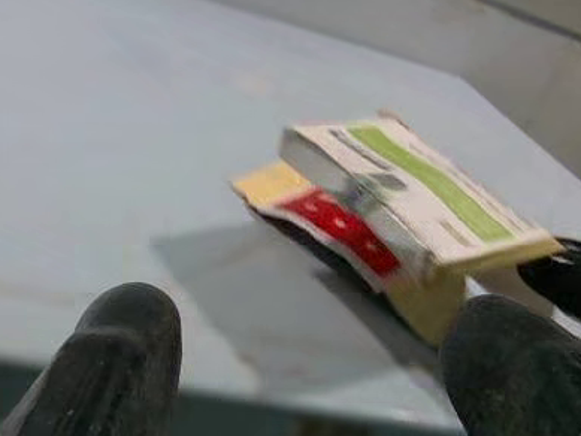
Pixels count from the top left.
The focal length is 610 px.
(1) What's the depth to point (369, 26)?
[a] 95.2 centimeters
[b] 53.5 centimeters
Solution: [a]
(2) What's the camera depth reading for the carton at (415, 194)?
[a] 42.6 centimeters
[b] 26.2 centimeters
[c] 69.1 centimeters
Solution: [b]
(3) How distant is point (369, 26) from the carton at (415, 194)?
[a] 143.2 centimeters
[b] 74.8 centimeters
[c] 273.8 centimeters
[d] 39.1 centimeters
Solution: [b]
(4) Not the pixel distance, the real one: how far is point (50, 421) from point (200, 5)?
[a] 177.4 centimeters
[b] 88.7 centimeters
[c] 62.7 centimeters
[d] 125.5 centimeters
Solution: [b]
(5) Please tell me whether point (200, 5) or point (50, 421) is farther from the camera.
[a] point (200, 5)
[b] point (50, 421)
Solution: [a]
